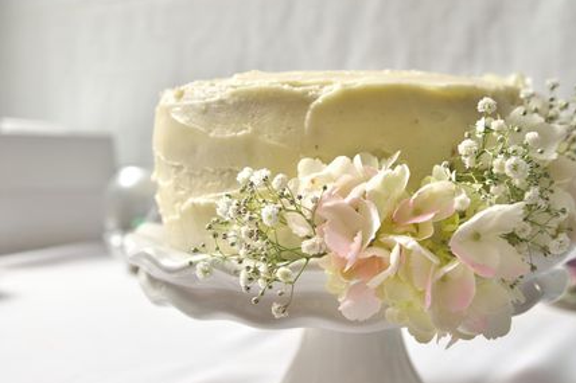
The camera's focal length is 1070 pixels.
Give the true size of the cake at (x=302, y=128) along its longest axis. Answer in mm.
214 mm
Camera distance of the cake at (x=302, y=128) (mm)?
614 mm
